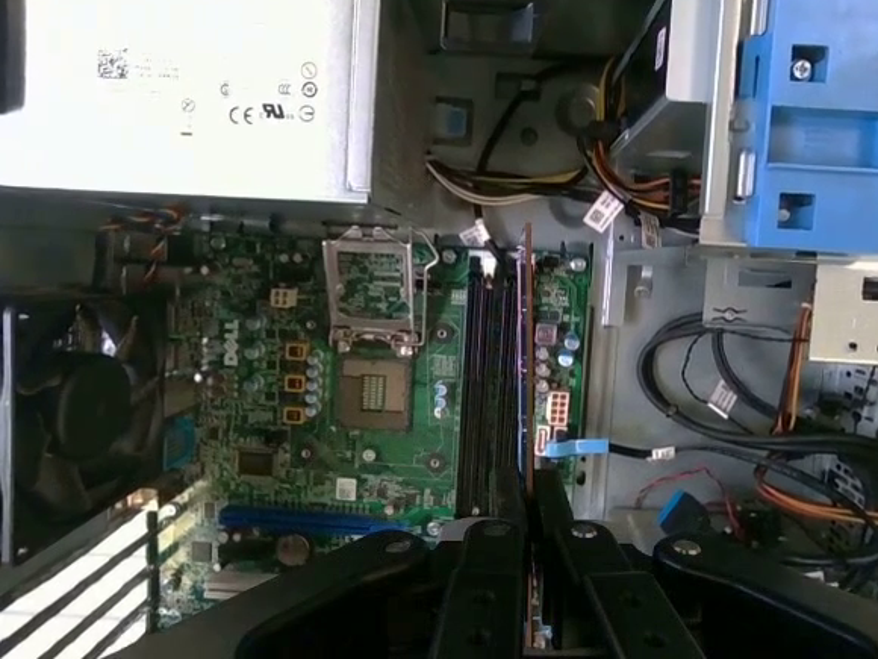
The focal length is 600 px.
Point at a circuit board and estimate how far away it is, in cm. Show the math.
Position in the image: (327, 443)
Edge pixels: (196, 430), (457, 445)
Span in the image = sqrt((457 - 196)**2 + (445 - 430)**2) = 261 px
Actual span ~ 15.3 cm
Distance = focal length * actual span / span in the image = 600 * 15.3 / 261 = 35.2 cm
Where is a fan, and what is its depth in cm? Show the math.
Position in the image: (88, 355)
Edge pixels: (86, 514), (91, 300)
Span in the image = sqrt((91 - 86)**2 + (514 - 300)**2) = 214 px
Actual span ~ 8.8 cm
Distance = focal length * actual span / span in the image = 600 * 8.8 / 214 = 24.7 cm
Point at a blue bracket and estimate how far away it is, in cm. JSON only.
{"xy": [819, 97], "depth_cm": 17.4}
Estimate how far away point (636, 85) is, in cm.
23.9
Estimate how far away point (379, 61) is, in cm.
19.1
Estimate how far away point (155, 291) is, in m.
0.284
